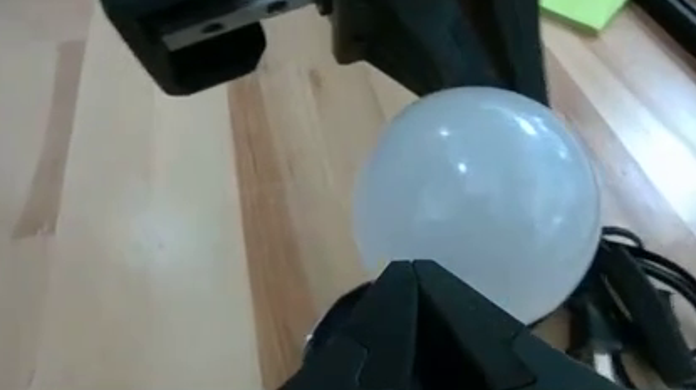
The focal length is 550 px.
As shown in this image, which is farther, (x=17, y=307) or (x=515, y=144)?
(x=17, y=307)

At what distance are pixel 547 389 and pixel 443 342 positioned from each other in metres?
0.022

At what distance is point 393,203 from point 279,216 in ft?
0.509

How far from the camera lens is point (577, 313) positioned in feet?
0.796

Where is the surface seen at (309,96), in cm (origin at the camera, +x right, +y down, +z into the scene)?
(-2.4, -6.2, 34.6)

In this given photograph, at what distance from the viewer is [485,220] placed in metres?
0.127

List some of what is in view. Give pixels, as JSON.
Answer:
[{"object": "black cord", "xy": [646, 310]}]

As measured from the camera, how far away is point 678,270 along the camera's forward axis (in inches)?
10.14

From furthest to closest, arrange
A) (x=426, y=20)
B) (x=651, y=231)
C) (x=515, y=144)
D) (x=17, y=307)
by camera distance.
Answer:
1. (x=651, y=231)
2. (x=17, y=307)
3. (x=426, y=20)
4. (x=515, y=144)

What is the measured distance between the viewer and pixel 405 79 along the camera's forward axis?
7.30 inches

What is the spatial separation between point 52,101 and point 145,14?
223mm

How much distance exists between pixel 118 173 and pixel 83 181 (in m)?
0.018

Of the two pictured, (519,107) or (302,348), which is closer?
(519,107)

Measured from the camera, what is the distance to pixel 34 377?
0.752ft

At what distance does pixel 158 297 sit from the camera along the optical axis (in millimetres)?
254

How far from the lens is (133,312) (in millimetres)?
249

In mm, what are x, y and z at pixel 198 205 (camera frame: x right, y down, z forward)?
(-77, 5, 289)

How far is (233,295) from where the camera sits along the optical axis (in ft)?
0.836
